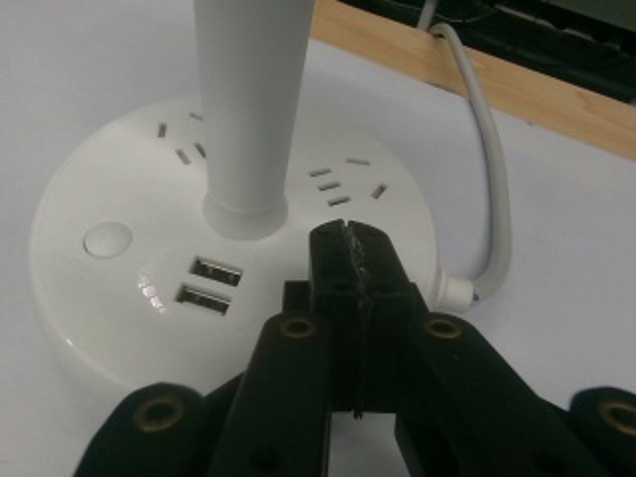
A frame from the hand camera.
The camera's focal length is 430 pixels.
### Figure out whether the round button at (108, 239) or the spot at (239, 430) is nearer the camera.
the spot at (239, 430)

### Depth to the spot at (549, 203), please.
19.6 centimeters

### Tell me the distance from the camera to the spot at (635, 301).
17.1 centimeters

